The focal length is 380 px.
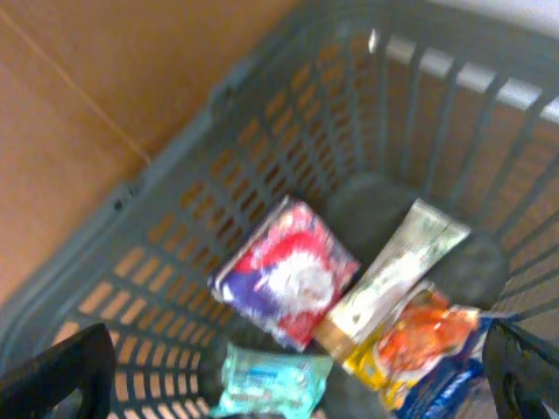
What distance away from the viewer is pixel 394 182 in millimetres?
493

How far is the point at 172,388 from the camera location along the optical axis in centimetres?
39.4

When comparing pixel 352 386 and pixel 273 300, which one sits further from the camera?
pixel 352 386

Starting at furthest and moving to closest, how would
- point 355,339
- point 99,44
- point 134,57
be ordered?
point 355,339 > point 134,57 > point 99,44

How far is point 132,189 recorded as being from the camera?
28.7 centimetres

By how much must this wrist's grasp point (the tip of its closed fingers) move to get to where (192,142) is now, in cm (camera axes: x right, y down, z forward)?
(-7.2, -8.6, 20.4)

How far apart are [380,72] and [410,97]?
3.9 centimetres

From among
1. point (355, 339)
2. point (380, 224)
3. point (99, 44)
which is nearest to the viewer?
point (99, 44)

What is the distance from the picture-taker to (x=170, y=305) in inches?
14.55

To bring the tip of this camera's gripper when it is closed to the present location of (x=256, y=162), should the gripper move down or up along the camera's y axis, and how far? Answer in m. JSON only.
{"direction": "up", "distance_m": 0.079}

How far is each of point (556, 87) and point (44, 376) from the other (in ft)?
1.063

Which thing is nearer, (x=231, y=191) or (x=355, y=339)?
(x=231, y=191)

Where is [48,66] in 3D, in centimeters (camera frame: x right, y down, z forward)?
(-18.7, -11.6, 31.6)

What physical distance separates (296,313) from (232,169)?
0.166m

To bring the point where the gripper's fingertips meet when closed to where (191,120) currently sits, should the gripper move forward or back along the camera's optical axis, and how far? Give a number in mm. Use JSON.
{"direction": "forward", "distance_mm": 213}

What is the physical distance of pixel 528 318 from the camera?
10.33 inches

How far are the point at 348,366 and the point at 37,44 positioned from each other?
16.12 inches

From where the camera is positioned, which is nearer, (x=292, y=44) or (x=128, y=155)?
(x=292, y=44)

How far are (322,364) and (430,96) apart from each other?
298 mm

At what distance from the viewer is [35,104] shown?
323 millimetres

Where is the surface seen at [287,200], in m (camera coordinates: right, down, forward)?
(0.008, -0.009, 0.383)

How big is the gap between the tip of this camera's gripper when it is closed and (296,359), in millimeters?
341

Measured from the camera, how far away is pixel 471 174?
38.2 cm

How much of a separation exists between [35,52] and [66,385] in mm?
312

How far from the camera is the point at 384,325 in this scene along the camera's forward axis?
40.1cm

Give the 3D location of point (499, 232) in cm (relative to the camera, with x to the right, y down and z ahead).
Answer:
(24.6, 2.6, 40.8)

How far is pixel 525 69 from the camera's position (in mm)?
262
